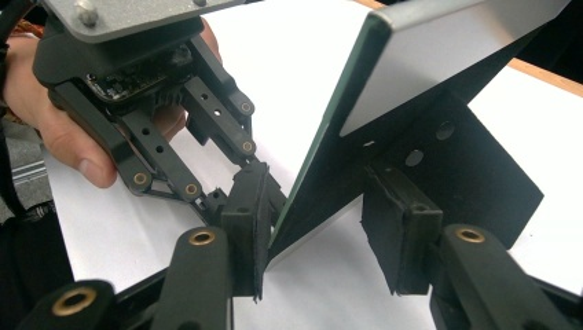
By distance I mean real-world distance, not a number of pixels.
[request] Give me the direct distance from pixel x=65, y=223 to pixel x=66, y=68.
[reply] About 11.4 cm apart.
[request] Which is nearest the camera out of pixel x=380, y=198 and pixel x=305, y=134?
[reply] Pretty sure it's pixel x=380, y=198.
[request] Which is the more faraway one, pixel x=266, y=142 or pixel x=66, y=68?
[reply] Probably pixel x=266, y=142.
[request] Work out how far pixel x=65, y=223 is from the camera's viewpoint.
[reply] The camera is 19.0 cm from pixel x=65, y=223.
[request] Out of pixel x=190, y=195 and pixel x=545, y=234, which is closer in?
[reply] Pixel x=190, y=195, it seems.
